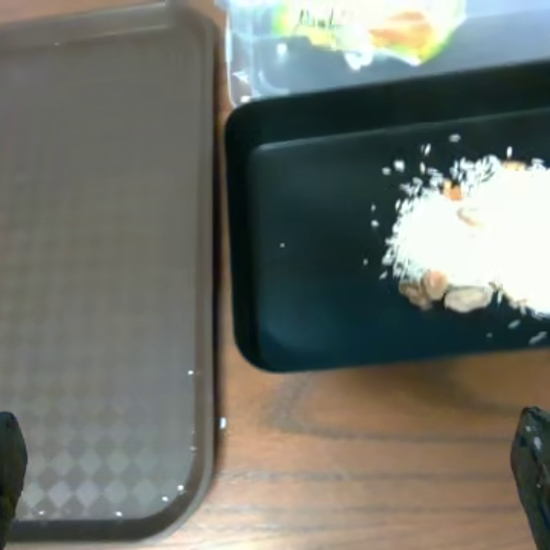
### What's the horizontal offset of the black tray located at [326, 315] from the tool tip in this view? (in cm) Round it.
right: 4 centimeters

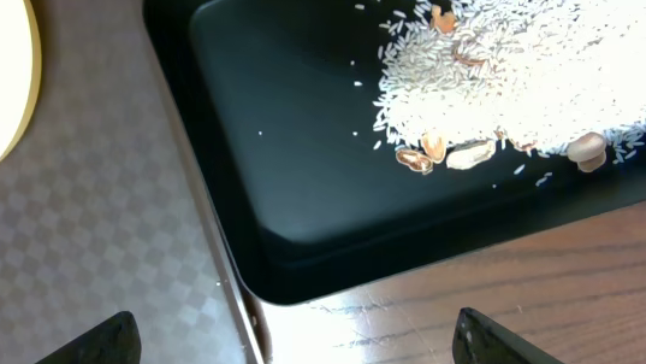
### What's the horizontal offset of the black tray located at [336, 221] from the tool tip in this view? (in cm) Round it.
right: 3 centimeters

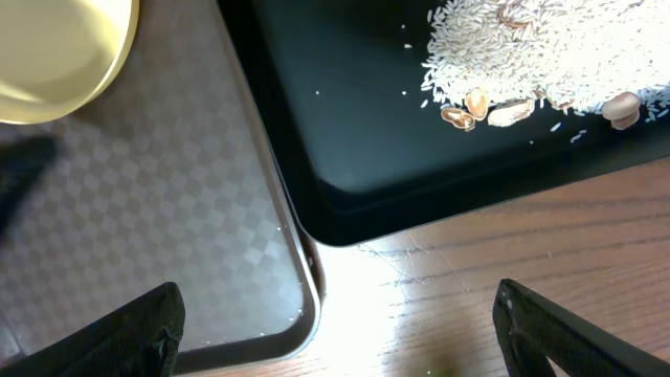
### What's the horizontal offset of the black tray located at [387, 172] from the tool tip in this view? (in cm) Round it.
right: 4 centimeters

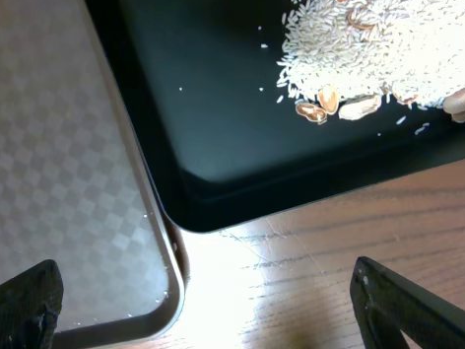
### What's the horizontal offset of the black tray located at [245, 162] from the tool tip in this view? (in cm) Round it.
right: 3 centimeters

